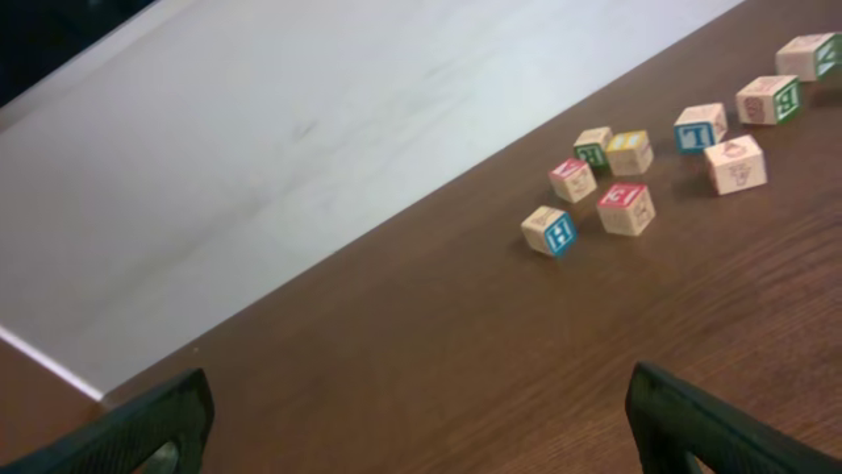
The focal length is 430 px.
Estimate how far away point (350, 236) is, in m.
0.635
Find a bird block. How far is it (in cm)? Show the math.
Location: (734, 157)
Opposite edges: (730, 139), (742, 189)
Size in pixels = √((742 − 730)² + (189 − 139)²) = 51 px
Real size ≈ 4.0 cm
Distance = focal length × real size ÷ size in pixels = 430 × 4.0 ÷ 51 = 33.7 cm
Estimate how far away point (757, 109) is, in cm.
36.6
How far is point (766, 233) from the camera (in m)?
0.285
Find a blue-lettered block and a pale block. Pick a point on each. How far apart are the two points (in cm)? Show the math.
Blue-lettered block: at (703, 123), depth ≈ 37.0 cm
Pale block: at (571, 177), depth ≈ 41.1 cm
Gap in the image plane ≈ 11.0 cm
Depth gap = 41.1 − 37.0 = 4.1 cm
Total distance = √(gap in the image plane² + depth gap²) = √(11.0² + 4.1²) = 11.7 cm
